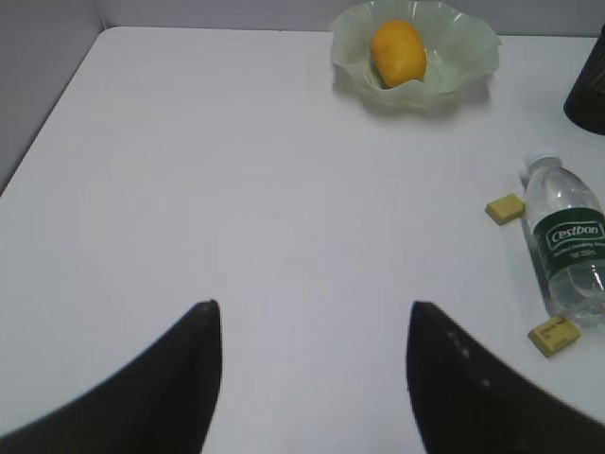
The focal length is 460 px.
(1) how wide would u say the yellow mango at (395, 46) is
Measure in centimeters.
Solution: 6.1 centimeters.
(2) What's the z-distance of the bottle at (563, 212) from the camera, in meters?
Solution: 0.390 meters.
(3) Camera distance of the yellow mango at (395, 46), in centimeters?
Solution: 56.3 centimeters.
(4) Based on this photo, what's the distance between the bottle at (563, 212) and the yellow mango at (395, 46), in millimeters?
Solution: 283 millimeters.
